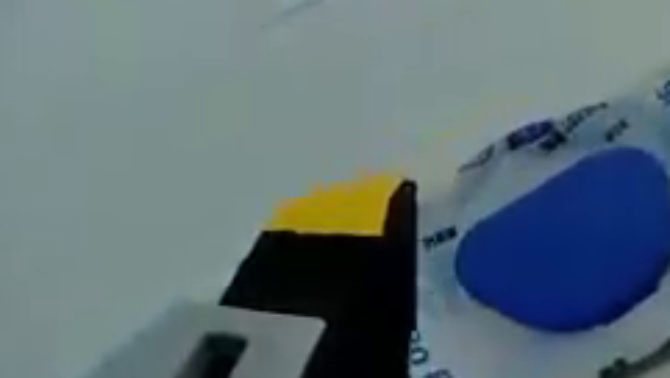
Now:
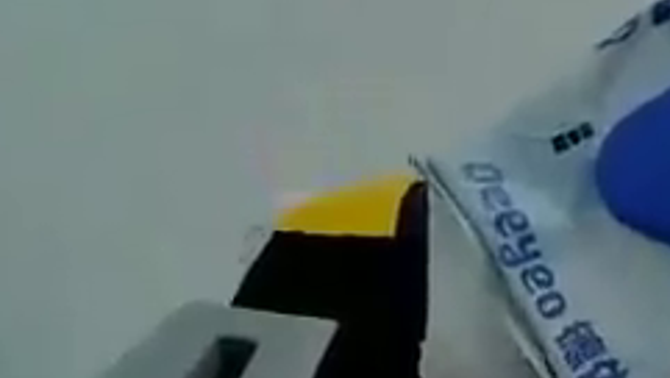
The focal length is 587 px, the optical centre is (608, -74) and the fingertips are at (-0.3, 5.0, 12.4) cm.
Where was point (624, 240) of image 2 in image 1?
[476, 312]
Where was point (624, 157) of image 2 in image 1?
[478, 251]
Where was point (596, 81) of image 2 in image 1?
[458, 196]
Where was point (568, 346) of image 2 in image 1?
out of view
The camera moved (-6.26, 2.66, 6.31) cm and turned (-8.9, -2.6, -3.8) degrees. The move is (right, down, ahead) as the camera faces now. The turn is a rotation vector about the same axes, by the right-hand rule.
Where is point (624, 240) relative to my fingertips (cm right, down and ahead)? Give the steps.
In image 1: (476, 312)
Lens distortion: too large to triangulate
Estimated depth ≈ 17.2 cm
Right of the camera ≈ 0.5 cm
Down from the camera ≈ 10.3 cm
From the fingertips = (right, down, depth) − fingertips = (0.5, 10.3, 17.2) − (-0.3, 5.0, 12.4) = (0.8, 5.3, 4.8) cm
Would the fingertips close on that exact spot? no
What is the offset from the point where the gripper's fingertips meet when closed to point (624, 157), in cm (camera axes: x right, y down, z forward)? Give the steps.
In image 1: (478, 251)
Lens distortion: too large to triangulate
Estimated depth ≈ 19.0 cm
Right of the camera ≈ 0.5 cm
Down from the camera ≈ 7.9 cm
From the fingertips = (right, down, depth) − fingertips = (0.5, 7.9, 19.0) − (-0.3, 5.0, 12.4) = (0.8, 2.9, 6.6) cm
Would the fingertips close on that exact spot? no
